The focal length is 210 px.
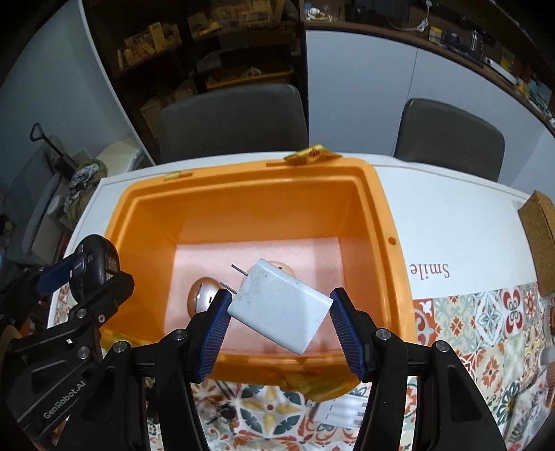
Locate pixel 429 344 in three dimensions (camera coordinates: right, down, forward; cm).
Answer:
(21.2, 15.0, 22.3)

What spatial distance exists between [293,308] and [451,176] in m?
0.51

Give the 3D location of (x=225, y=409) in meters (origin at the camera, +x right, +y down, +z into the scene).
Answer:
(-0.072, 0.223, 0.208)

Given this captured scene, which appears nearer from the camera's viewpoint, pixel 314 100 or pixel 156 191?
pixel 156 191

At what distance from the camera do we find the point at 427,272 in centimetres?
27.5

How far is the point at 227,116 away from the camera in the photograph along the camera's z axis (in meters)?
0.43

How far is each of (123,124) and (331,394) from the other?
1719 mm

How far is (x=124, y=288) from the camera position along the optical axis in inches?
4.27

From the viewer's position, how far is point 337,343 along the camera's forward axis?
0.23 m

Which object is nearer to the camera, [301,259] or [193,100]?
[301,259]

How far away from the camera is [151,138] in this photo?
0.92 metres

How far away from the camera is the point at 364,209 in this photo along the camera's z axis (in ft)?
0.60

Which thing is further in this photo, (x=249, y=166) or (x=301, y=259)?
(x=301, y=259)

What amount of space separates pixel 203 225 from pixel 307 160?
0.526 feet

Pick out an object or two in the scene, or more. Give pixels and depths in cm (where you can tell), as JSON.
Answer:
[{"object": "white wall charger", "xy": [281, 308], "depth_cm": 10.4}, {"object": "bin", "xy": [385, 215], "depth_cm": 16.3}, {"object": "floral-tiled cloth", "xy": [485, 319]}]

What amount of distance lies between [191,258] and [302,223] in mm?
178

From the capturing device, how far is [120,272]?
0.355 ft

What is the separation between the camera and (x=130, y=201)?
0.707 ft
